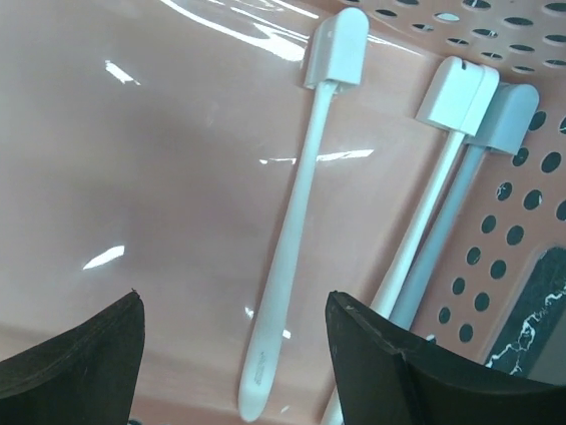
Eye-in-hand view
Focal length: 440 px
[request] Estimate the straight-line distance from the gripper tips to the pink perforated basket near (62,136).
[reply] Distance from the claw tips to the pink perforated basket near (62,136) is estimated at 9.3 centimetres.
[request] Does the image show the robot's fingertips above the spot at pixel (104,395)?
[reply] Yes.
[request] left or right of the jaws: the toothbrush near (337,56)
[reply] Horizontally, the toothbrush near (337,56) is offset from the gripper to the right.
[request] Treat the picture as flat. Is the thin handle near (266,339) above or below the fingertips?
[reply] In the picture, the thin handle near (266,339) is below the fingertips.
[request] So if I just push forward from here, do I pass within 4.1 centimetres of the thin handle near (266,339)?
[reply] no
